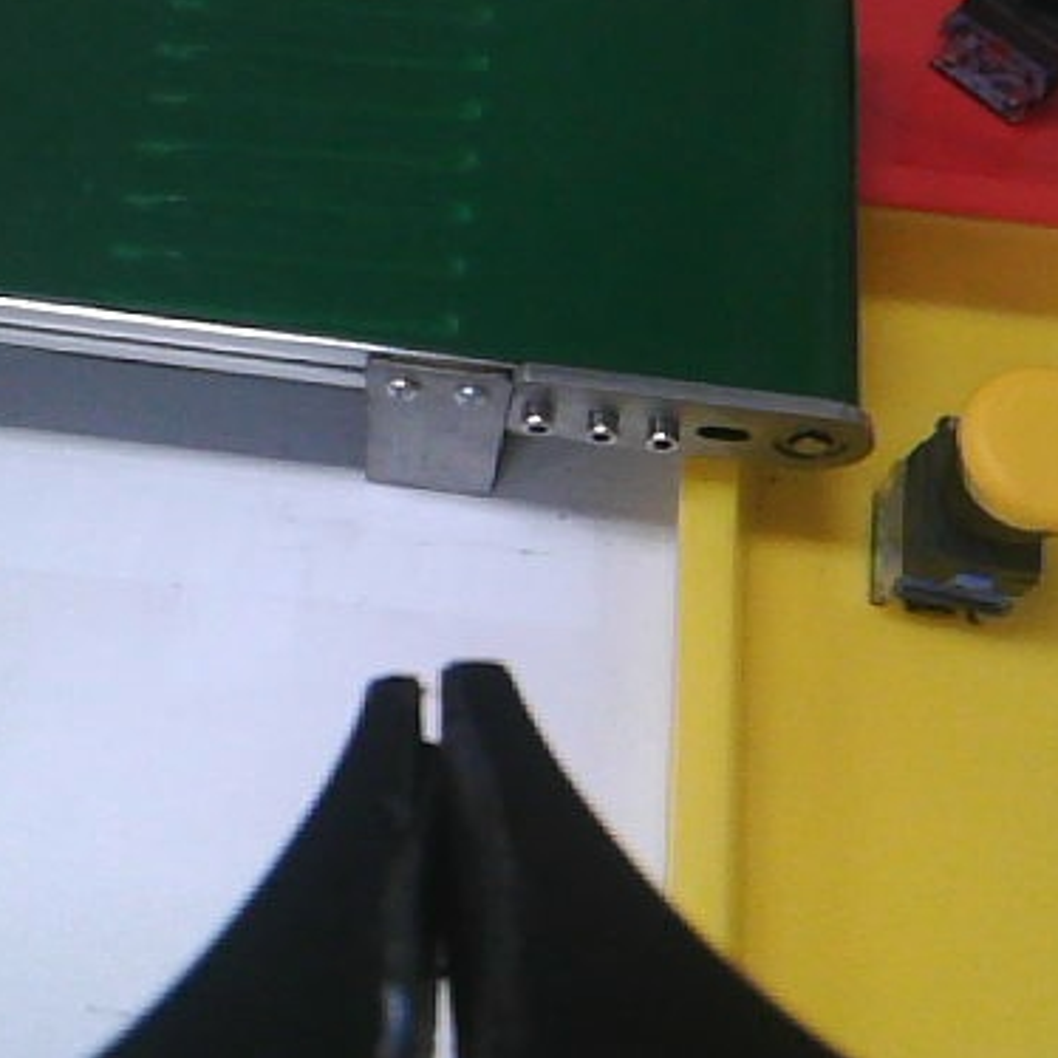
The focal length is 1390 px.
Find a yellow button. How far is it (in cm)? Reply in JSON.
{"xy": [1048, 445], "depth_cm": 29.8}
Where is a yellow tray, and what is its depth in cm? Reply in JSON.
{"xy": [1022, 850], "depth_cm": 33.3}
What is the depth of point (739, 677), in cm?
32.8
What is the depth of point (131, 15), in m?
0.347
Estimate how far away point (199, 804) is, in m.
0.332
